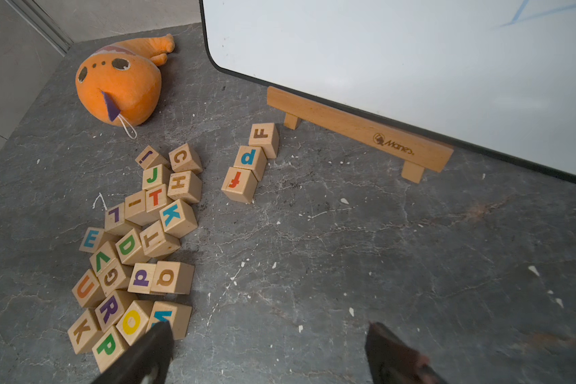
- claw alignment to the whiteboard at pixel (491, 73): Right 0.154 m and up 0.093 m.
- TCP to the whiteboard at pixel (491, 73) along tool axis: 0.121 m.
